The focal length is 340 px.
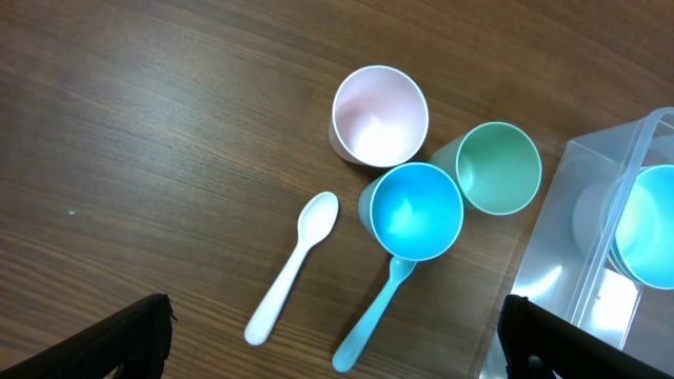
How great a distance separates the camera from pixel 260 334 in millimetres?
318

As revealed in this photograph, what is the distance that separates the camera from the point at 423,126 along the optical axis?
26.6 cm

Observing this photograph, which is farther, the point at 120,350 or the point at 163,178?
the point at 163,178

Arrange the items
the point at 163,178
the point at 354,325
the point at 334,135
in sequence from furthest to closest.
the point at 354,325 > the point at 163,178 > the point at 334,135

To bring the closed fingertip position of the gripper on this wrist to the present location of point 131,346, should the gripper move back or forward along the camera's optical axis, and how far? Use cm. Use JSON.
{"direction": "back", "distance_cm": 1.8}

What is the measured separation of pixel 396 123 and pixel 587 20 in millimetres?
279

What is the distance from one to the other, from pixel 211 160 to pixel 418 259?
0.675 ft

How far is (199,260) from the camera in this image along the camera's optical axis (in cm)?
31.6

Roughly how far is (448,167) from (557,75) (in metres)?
0.213

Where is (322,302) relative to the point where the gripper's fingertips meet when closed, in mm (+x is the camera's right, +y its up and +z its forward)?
(-14, -76, 238)

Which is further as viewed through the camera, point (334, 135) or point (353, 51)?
point (353, 51)

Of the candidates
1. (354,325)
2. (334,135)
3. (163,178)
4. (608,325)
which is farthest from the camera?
(608,325)

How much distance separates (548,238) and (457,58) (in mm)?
209

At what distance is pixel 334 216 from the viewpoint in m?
0.329

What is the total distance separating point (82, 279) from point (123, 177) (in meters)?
0.096

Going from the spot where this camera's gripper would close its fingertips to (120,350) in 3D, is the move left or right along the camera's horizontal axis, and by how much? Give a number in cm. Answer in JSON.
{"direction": "left", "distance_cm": 4.6}

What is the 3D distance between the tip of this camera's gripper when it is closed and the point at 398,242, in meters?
0.225

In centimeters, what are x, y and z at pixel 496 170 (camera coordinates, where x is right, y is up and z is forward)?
(15.4, 2.0, 33.1)

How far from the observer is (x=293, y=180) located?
332 millimetres

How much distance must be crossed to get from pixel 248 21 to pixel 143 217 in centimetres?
20.9

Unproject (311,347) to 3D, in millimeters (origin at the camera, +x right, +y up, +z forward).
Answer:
(-26, -153, 331)

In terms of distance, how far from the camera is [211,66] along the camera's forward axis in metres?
0.321

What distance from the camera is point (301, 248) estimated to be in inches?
12.72

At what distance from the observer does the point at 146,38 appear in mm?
312

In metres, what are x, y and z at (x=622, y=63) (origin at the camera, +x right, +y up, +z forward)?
(0.336, 0.149, 0.398)

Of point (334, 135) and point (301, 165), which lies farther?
point (301, 165)

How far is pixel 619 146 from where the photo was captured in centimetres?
30.1
